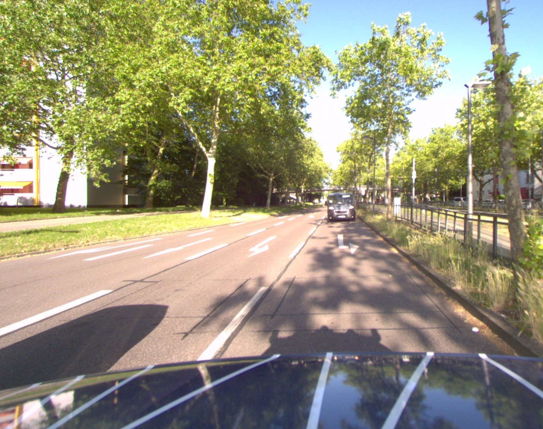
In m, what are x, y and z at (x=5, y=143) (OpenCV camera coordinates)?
(-12.06, -3.37, 16.53)

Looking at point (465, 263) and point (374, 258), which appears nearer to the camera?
point (465, 263)

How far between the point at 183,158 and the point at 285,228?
26295 millimetres

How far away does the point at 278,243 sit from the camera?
40.6ft

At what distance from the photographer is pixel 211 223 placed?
70.9 ft

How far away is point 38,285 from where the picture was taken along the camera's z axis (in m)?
7.80

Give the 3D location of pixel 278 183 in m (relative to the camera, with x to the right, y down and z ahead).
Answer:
(2.33, -7.94, 75.97)

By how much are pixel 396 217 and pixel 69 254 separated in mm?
14617

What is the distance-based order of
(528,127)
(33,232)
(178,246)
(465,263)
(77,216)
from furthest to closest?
(77,216), (33,232), (178,246), (465,263), (528,127)

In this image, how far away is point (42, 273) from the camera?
915 centimetres

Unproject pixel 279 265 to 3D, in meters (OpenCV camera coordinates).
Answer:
(0.29, 1.36, 8.08)

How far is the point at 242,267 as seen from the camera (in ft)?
26.9

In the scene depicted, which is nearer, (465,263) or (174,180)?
(465,263)

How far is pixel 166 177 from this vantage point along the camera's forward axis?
42.9 meters

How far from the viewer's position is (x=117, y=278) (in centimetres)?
799

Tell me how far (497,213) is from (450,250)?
67.4ft

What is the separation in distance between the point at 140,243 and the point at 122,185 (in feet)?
116

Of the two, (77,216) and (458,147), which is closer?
(77,216)

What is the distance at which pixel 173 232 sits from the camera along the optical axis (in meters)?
17.5

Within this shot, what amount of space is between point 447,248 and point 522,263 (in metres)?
3.72

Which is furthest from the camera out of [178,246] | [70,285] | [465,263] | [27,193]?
[27,193]

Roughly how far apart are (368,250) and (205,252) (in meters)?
5.68

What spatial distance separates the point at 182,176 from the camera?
42334 millimetres
